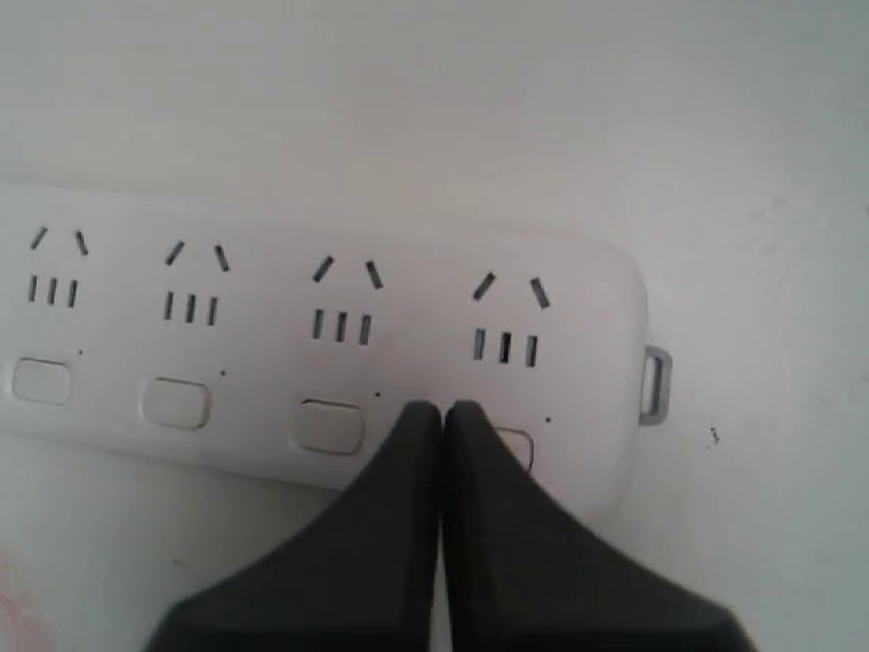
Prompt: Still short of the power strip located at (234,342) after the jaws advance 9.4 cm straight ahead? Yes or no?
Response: No.

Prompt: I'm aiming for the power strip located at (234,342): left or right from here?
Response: Left for the power strip located at (234,342).

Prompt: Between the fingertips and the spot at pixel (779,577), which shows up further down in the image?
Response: In the image, the spot at pixel (779,577) appears further down.

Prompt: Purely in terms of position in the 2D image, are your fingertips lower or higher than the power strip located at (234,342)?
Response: In the 2D image, the fingertips appear lower than the power strip located at (234,342).

